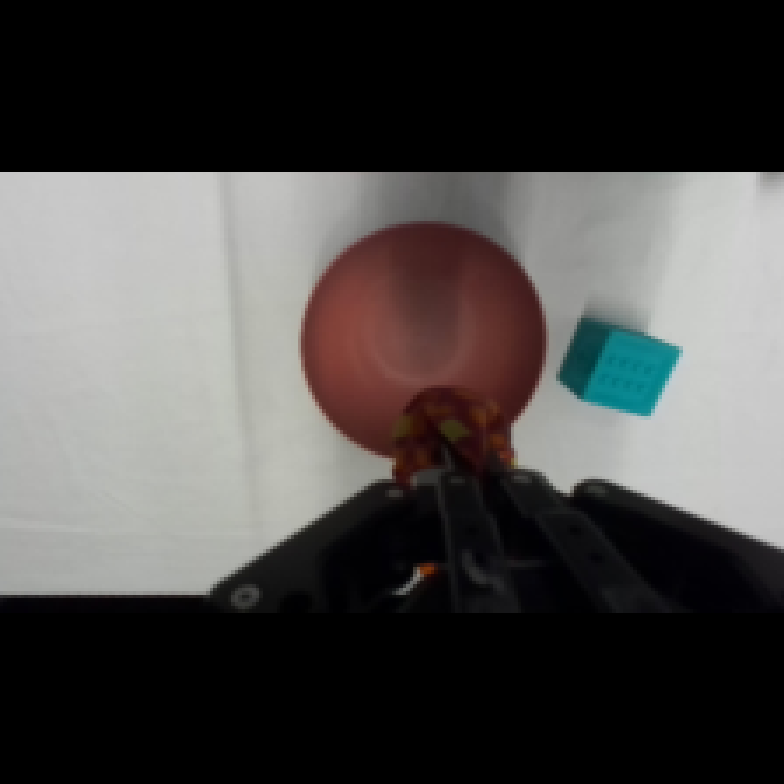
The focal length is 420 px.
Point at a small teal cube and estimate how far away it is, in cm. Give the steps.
Pixel: (621, 365)
Opposite edges: (605, 404), (630, 331)
Apparent size = √((630 - 605)² + (404 - 331)²) = 77 px
Physical size ≈ 5.5 cm
Distance = focal length × physical size / apparent size = 420 × 5.5 / 77 = 30.0 cm
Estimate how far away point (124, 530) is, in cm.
42.9
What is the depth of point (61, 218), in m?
0.336
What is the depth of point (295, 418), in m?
0.383
